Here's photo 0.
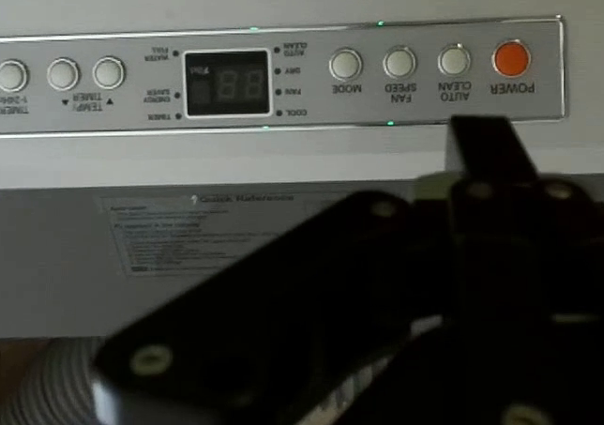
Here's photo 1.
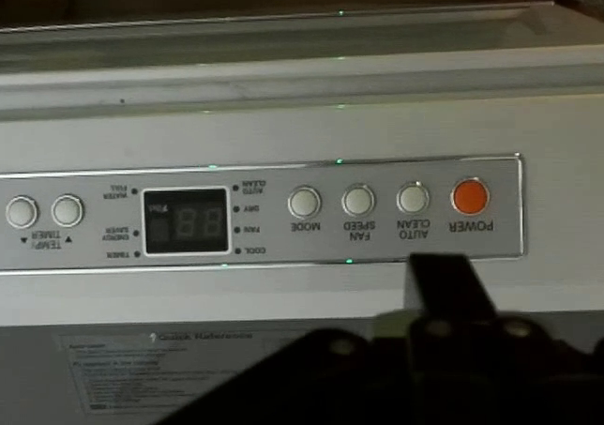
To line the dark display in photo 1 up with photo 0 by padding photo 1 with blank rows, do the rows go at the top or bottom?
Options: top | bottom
bottom

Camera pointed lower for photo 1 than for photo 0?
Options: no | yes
no

